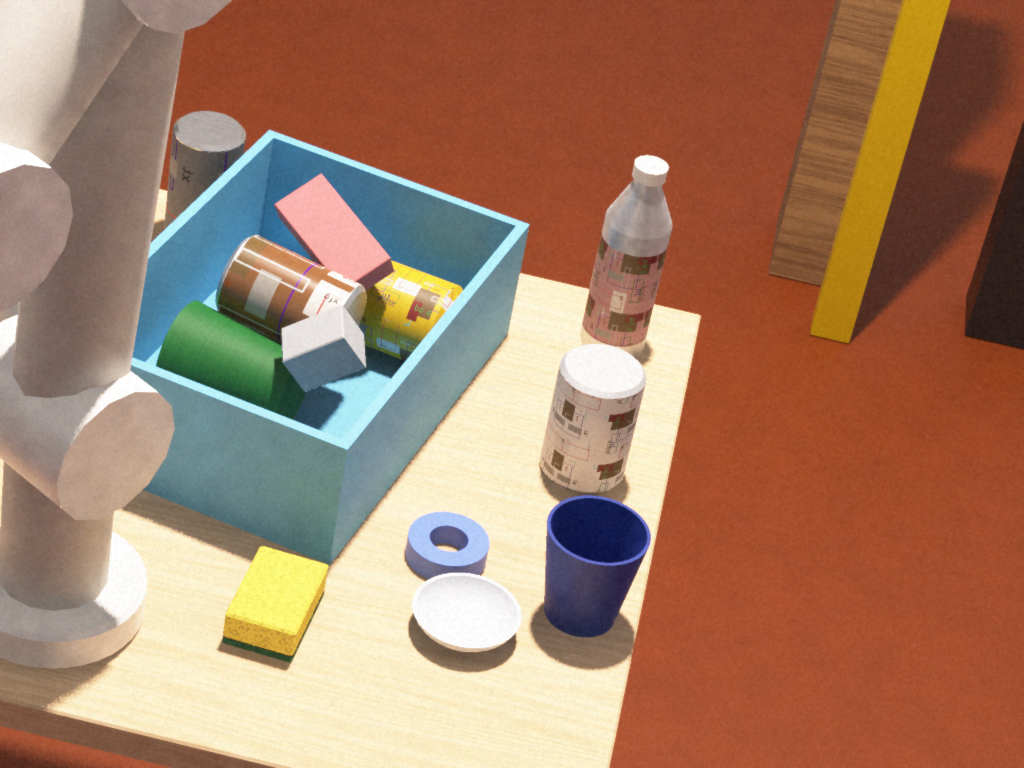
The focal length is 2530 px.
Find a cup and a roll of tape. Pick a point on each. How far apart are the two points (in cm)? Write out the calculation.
Cup: at (229, 360), depth ≈ 209.9 cm
Roll of tape: at (447, 533), depth ≈ 207.4 cm
Offset across the image ≈ 23.0 cm
Depth offset = 209.9 − 207.4 = 2.5 cm
Straight-line distance = √(offset across the image² + depth offset²) = √(23.0² + 2.5²) = 23.1 cm
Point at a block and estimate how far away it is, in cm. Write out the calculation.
Pixel: (323, 348)
Opposite edges: (284, 363), (361, 333)
Apparent size = √((361 − 284)² + (363 − 333)²) = 83 px
True size ≈ 6.9 cm
Distance from the camera = focal length × true size / apparent size = 2530 × 6.9 / 83 = 210.3 cm
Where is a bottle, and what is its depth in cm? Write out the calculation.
Pixel: (629, 262)
Opposite edges: (599, 246), (663, 261)
Apparent size = √((663 − 599)² + (261 − 246)²) = 66 px
True size ≈ 5.9 cm
Distance from the camera = focal length × true size / apparent size = 2530 × 5.9 / 66 = 226.2 cm
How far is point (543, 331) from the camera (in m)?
2.341
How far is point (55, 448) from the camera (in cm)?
176.5
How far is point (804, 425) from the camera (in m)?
3.600
